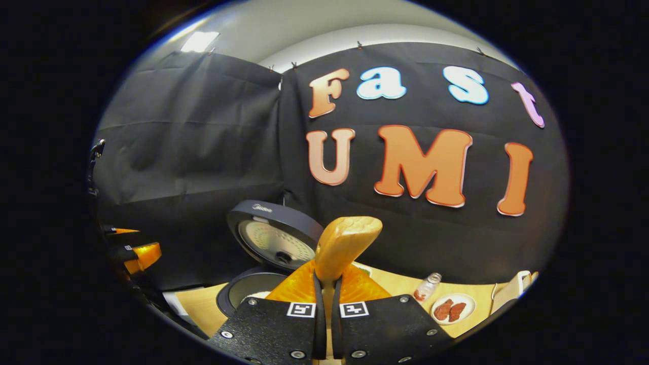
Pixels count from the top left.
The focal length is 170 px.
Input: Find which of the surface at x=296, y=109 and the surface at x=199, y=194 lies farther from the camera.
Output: the surface at x=296, y=109
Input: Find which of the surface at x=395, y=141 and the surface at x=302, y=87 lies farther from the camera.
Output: the surface at x=302, y=87
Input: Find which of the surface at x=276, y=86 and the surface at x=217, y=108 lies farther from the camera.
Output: the surface at x=276, y=86
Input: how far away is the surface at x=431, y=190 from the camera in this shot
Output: about 51.0 cm
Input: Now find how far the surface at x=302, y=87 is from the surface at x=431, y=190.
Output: about 101.2 cm
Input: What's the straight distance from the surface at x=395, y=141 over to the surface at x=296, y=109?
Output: about 73.0 cm
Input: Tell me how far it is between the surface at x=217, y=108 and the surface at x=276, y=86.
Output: about 59.4 cm
